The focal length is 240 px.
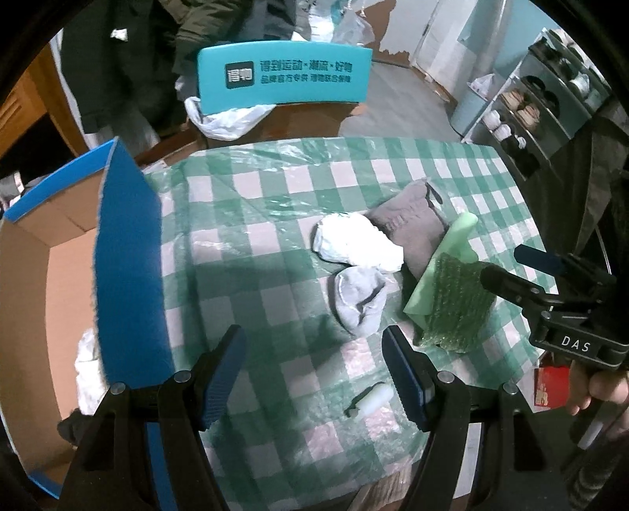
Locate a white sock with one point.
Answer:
(88, 365)

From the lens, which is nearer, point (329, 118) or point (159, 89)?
point (159, 89)

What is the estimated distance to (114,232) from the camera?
122mm

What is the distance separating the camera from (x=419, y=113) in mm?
996

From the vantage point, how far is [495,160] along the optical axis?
34.9 centimetres

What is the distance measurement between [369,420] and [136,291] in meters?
0.232

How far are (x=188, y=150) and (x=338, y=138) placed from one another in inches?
17.64

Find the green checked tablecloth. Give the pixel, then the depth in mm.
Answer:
(251, 243), 232 mm

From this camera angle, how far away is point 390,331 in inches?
4.09

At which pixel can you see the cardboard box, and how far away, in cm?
(129,251), 14.3 cm

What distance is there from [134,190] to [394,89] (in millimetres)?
1442

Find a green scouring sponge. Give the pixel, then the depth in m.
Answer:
(452, 298), 0.200 m

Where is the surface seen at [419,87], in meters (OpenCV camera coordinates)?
(0.694, -1.155, 1.137)

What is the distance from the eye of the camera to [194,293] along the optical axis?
0.198m

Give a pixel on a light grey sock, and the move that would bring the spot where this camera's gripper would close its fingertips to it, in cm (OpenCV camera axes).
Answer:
(359, 298), offset (4.1, -0.6, 7.4)

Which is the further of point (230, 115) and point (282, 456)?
point (230, 115)

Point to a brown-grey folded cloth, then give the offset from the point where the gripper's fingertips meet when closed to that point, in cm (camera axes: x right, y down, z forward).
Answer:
(412, 220), offset (10.2, -8.0, 9.7)

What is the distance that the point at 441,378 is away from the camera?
7.0 cm

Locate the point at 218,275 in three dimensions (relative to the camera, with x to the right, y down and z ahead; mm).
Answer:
(-87, 9, 210)

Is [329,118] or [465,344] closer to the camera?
[465,344]

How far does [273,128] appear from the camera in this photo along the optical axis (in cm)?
45.2

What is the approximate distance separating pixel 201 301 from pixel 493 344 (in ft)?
1.136

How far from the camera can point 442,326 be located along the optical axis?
8.36 inches
